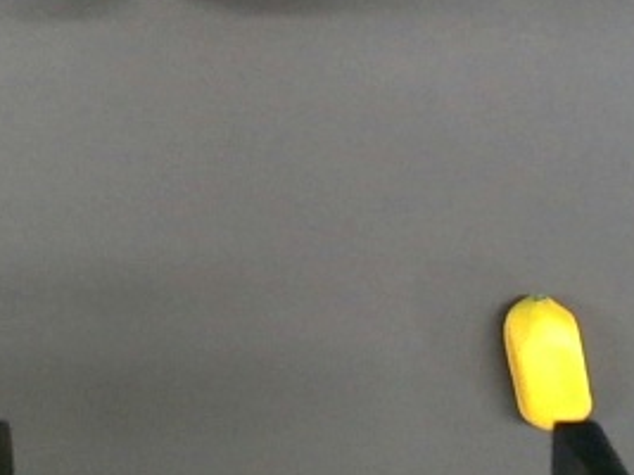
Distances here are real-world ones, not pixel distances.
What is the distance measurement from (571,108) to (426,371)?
0.650 ft

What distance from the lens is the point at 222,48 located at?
59.6 centimetres

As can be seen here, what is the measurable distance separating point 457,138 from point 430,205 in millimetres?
47

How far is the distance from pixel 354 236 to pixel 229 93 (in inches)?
4.87

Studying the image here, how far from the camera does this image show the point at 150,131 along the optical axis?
0.610 metres

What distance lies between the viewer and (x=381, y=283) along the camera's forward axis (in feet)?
2.058

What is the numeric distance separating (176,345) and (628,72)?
1.132ft

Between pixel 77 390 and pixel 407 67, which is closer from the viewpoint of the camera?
pixel 407 67

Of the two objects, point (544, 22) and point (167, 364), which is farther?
point (167, 364)

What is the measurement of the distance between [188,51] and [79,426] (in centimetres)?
26.4

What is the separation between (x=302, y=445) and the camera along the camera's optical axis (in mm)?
656

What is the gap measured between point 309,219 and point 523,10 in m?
0.193

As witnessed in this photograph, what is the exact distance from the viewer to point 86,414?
65.7cm

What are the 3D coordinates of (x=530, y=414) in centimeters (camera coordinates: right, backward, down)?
(13.6, -61.9, 11.2)

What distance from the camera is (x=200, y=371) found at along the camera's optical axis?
646mm

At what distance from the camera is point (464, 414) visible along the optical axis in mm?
645

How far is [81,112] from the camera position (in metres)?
0.608

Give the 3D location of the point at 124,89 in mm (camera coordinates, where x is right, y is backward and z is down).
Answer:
(-124, -604, -96)

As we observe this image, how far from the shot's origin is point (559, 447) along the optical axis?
14.1 centimetres

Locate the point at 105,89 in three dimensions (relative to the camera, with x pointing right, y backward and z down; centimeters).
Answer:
(-13.7, -60.4, -9.6)
